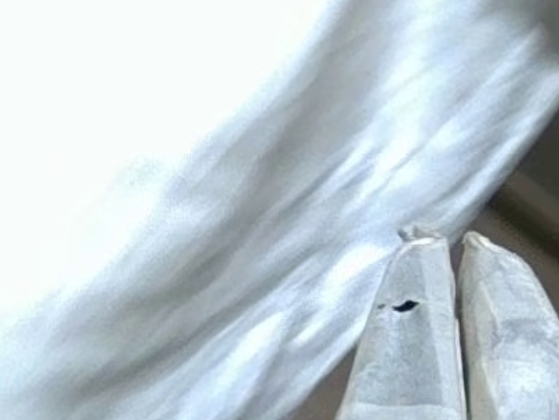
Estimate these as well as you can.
* **relative depth the surface at (493, 65) wrt the surface at (220, 111):** 0.052 metres.
* **range to the surface at (64, 183):** 0.257 metres.
* **the surface at (145, 223) observed depth:** 0.267 metres.
* **depth to the surface at (246, 306):** 0.326 metres.
* **the surface at (325, 89) observed depth:** 0.296 metres.
* **3D dist the surface at (64, 183) to the surface at (493, 65):** 0.157 metres.
* **the surface at (87, 169) distance to camera:** 0.259 metres.
